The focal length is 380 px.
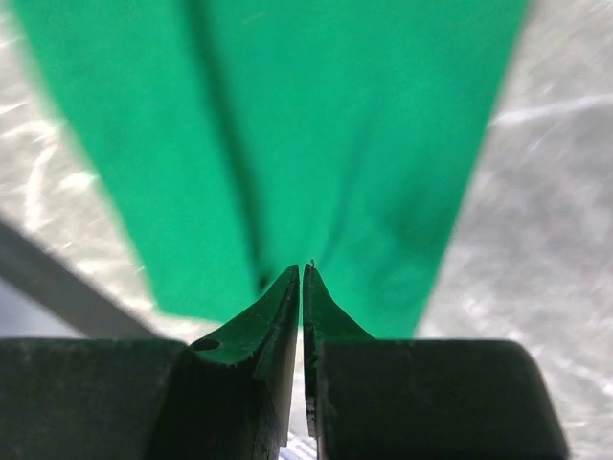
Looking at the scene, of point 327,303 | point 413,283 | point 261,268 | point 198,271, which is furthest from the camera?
point 198,271

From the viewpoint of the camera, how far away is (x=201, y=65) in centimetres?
15.7

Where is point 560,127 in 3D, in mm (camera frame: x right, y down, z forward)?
(89, -36, 134)

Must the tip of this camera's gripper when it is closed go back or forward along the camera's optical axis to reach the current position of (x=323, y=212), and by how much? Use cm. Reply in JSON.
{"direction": "forward", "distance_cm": 4.2}

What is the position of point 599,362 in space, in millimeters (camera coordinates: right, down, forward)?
(160, 75, 209)

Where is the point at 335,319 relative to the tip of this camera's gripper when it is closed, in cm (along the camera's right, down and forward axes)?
(1.1, 0.4, -5.7)

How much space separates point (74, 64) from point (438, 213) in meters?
0.184

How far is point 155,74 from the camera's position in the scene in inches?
6.53

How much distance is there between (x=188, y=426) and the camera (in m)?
0.035

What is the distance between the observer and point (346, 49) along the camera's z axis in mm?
135

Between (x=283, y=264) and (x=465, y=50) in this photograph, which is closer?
(x=465, y=50)

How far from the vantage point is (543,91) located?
0.128 meters

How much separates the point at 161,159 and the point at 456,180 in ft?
0.488

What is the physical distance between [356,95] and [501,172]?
0.217ft

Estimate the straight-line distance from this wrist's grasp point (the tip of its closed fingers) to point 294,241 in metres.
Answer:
0.065

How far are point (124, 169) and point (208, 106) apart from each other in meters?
0.079

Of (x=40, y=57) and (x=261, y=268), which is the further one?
(x=261, y=268)

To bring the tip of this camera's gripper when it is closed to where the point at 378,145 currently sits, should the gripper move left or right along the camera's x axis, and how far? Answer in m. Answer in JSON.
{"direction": "right", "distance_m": 0.033}

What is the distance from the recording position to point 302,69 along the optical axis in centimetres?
14.6

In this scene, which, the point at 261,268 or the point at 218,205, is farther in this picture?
the point at 261,268

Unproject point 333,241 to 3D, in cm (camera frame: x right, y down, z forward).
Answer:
(1.1, 0.7, 20.2)

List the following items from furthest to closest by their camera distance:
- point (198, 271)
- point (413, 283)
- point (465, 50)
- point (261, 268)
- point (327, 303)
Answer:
point (198, 271) → point (261, 268) → point (413, 283) → point (465, 50) → point (327, 303)

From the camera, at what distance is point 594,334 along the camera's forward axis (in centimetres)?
19.7

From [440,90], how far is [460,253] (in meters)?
0.084

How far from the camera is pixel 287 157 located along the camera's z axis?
176mm

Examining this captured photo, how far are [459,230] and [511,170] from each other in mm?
38

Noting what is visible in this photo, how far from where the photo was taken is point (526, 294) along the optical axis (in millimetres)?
191
